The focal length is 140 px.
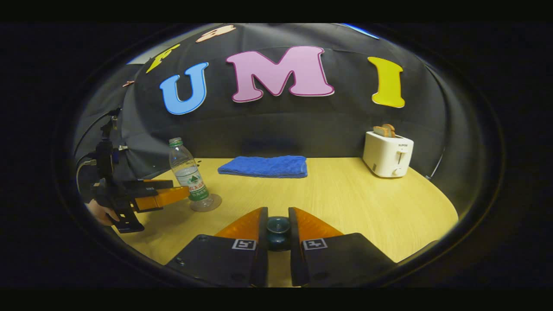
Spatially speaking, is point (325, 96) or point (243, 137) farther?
point (243, 137)

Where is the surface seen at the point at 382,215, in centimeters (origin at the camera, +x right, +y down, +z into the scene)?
(23.7, 14.6, 22.1)

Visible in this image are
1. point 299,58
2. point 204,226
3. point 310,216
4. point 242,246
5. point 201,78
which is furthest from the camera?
point 201,78

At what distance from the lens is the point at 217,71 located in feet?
1.400

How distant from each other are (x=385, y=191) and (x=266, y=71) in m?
0.604

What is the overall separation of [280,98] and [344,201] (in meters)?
0.445

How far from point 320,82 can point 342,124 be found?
205 mm

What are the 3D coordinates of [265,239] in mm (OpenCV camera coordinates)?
(-8, 63, 80)

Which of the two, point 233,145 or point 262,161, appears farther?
point 233,145

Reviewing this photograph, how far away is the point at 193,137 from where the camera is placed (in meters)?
0.624

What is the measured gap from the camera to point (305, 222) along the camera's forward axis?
0.346 feet

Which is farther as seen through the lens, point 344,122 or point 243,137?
point 243,137

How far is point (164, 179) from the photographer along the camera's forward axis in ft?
1.572

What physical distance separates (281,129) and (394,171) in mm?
457

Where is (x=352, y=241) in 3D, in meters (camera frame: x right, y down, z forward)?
(0.047, 0.059, 0.062)

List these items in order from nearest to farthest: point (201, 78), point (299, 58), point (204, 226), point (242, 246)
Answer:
point (242, 246), point (204, 226), point (299, 58), point (201, 78)

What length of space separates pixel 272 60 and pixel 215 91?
275 millimetres

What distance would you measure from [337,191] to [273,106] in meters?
0.403

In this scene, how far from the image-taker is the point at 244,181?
451mm

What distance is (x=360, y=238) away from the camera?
64 millimetres

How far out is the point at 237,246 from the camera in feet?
0.209

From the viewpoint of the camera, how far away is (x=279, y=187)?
0.404 m

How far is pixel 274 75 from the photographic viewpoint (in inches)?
16.72
